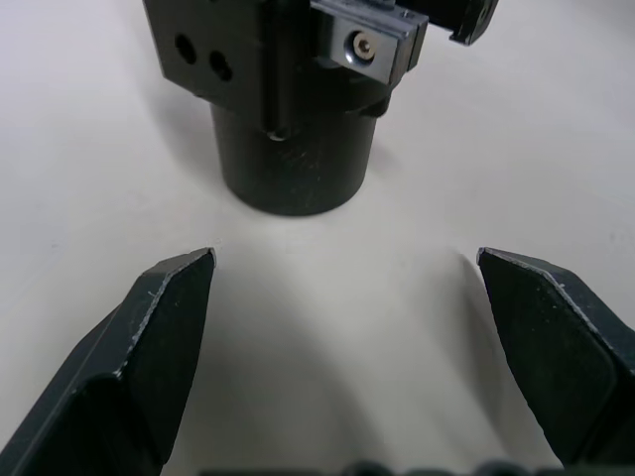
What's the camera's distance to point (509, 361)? roughly 83 mm
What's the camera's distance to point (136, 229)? roughly 114 mm
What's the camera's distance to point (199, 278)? roughly 87 mm
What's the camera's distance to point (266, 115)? roughly 73 mm
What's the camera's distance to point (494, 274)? roughly 91 mm
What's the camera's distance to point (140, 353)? roughly 61 mm
